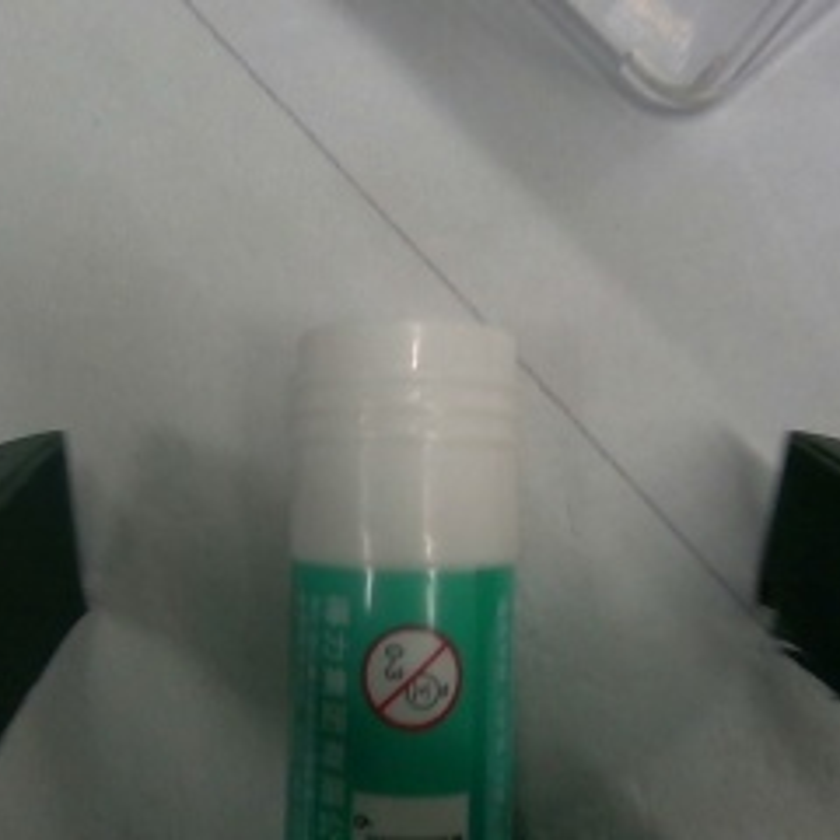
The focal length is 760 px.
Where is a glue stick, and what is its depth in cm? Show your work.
Location: (404, 579)
Endpoints: (291, 578), (515, 581)
Apparent size = √((515 - 291)² + (581 - 578)²) = 224 px
Physical size ≈ 2.4 cm
Distance = focal length × physical size / apparent size = 760 × 2.4 / 224 = 8.1 cm
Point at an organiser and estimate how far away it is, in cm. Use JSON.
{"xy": [677, 43], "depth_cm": 10.7}
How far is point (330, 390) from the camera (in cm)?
8.2
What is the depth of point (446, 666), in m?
0.08
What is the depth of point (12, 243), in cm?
10.8
